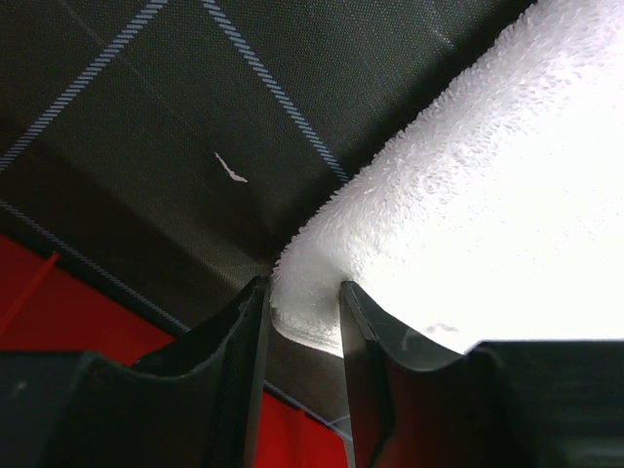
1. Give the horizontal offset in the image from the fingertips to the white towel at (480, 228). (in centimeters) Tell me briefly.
Estimate: 6.7 centimetres right.
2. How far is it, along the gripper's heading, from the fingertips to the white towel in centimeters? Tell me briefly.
1.3 centimetres more.
